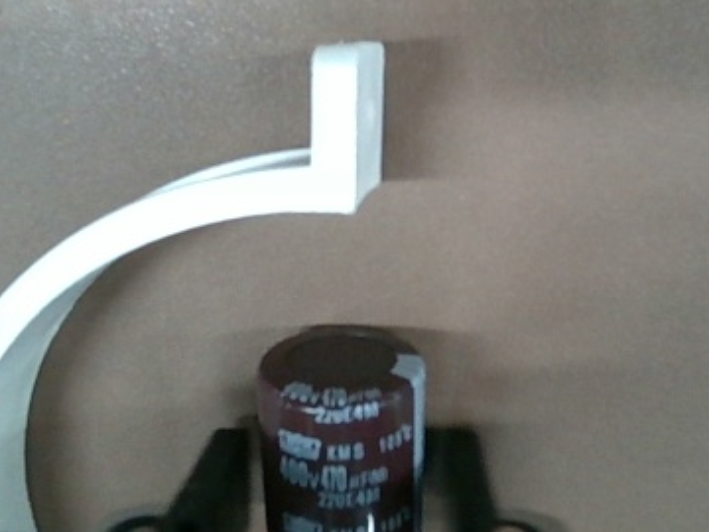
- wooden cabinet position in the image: Wooden cabinet not found.
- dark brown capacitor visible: YES.
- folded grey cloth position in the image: Folded grey cloth not found.
